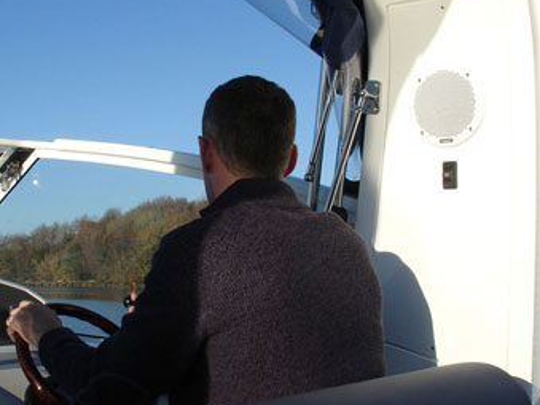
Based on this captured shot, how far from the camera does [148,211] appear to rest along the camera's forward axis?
2912mm

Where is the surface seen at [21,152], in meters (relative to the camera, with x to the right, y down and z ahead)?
(-1.08, -0.22, 3.01)

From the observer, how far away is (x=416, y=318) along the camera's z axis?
223 cm

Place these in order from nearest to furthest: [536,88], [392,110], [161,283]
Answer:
1. [161,283]
2. [536,88]
3. [392,110]

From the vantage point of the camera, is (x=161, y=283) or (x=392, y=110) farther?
(x=392, y=110)

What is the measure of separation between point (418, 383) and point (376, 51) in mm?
1448

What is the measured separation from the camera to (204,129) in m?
1.47

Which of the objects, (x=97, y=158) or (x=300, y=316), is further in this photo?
(x=97, y=158)

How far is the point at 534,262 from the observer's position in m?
1.96

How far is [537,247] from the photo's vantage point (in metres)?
1.96

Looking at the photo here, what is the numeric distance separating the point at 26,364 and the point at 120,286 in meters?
1.14

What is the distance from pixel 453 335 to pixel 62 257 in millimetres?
1612

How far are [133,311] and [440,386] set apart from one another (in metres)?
0.56

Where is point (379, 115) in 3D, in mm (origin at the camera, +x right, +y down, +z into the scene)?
(360, -286, 2421)

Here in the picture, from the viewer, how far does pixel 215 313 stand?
3.97ft

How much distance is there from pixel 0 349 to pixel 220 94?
1.51 meters

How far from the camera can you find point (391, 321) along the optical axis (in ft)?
7.59

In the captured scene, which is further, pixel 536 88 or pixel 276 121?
pixel 536 88

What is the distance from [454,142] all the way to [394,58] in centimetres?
38

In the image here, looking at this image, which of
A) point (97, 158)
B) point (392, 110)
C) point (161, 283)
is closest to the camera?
point (161, 283)

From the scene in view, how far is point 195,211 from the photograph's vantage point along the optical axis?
2.87 meters

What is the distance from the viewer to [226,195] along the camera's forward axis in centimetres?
134

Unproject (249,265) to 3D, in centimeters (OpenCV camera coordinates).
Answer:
(-4, 11, 122)
